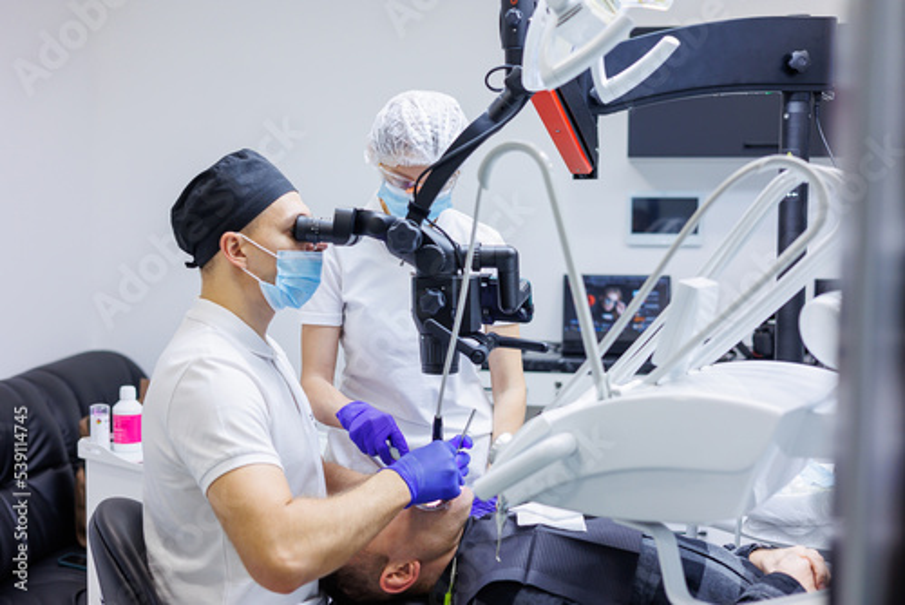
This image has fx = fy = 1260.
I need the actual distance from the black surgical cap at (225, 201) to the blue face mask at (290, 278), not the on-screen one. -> 167 mm
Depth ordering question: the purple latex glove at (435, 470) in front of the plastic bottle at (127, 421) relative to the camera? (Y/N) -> Y
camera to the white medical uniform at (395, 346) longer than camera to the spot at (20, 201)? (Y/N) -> N
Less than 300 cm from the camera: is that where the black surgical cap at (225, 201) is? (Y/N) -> Y
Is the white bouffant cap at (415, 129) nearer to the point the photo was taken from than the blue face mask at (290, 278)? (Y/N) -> N
